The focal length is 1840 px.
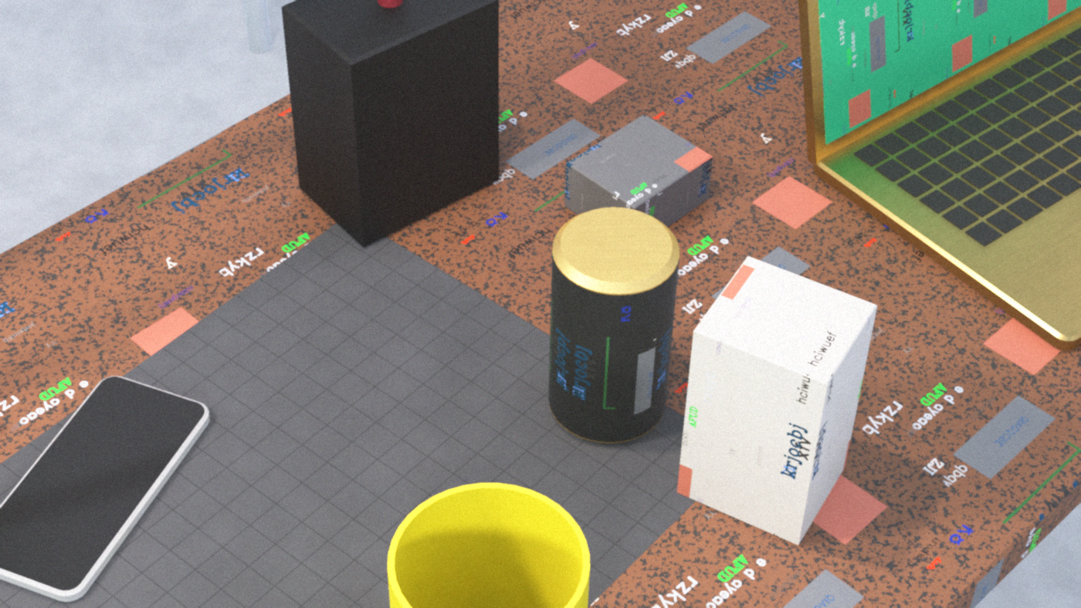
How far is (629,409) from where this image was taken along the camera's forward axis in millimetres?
994

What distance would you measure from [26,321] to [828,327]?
0.475m

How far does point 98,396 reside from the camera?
40.32 inches

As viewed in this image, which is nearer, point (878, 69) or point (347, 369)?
point (347, 369)

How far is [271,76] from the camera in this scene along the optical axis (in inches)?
88.33

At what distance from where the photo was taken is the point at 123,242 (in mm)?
1127

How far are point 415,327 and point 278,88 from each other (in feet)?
3.958

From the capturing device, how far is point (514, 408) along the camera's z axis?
1033 mm

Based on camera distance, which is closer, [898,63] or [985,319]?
[985,319]

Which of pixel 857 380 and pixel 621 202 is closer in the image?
pixel 857 380

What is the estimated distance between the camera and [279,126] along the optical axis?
1.210 meters

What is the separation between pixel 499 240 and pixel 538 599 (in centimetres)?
30.0

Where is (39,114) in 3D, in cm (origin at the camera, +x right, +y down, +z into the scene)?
(-59.4, -22.5, 218.4)

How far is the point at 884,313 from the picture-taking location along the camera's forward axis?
1.093 metres

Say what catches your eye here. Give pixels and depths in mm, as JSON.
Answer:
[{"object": "can", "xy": [611, 323], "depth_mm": 946}, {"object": "phone", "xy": [94, 485], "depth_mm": 978}]

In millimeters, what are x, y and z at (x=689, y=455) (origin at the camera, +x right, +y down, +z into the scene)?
(78, 80, 966)

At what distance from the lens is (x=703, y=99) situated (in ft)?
4.061

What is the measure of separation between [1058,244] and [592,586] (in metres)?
0.384
